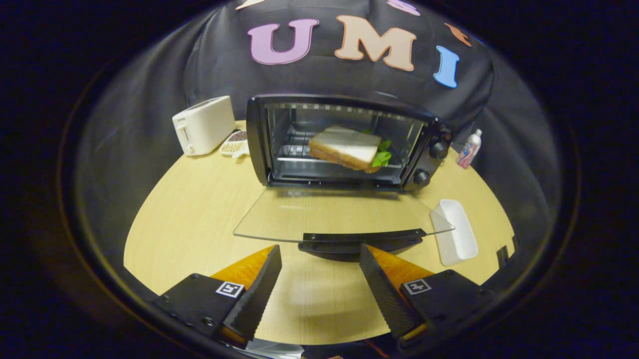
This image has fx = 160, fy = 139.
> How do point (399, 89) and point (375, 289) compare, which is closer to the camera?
point (375, 289)
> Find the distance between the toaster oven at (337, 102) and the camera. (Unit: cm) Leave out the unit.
18.2
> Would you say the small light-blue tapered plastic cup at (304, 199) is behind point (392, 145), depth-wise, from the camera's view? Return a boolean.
no small light-blue tapered plastic cup in this image
